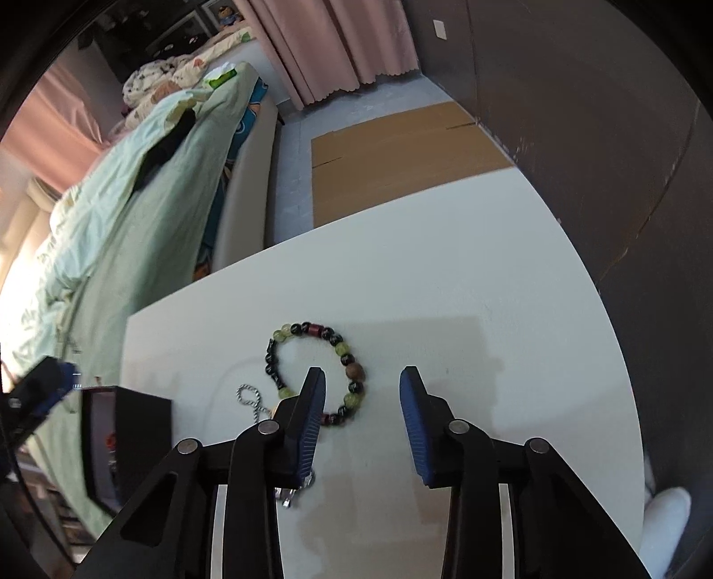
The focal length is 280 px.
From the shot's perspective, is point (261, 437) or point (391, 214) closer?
point (261, 437)

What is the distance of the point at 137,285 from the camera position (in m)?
0.30

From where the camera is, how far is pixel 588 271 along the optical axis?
0.51m

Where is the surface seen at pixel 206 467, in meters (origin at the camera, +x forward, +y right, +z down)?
(0.062, -0.046, 0.048)

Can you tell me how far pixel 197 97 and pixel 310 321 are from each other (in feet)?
2.47

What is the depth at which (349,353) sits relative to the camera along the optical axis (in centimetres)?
15.5

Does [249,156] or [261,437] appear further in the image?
[249,156]

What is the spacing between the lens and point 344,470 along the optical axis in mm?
134

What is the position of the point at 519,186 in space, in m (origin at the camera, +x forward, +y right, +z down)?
(0.163, 0.117, -0.089)

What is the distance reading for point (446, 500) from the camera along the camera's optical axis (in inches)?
4.38

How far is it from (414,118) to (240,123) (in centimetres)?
69.2

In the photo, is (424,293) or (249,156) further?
(249,156)

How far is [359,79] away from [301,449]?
5.318ft

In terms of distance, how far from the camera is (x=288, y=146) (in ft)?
3.68

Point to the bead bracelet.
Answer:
(354, 371)

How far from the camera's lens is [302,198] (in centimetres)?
92.0

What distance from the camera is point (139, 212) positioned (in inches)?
16.07
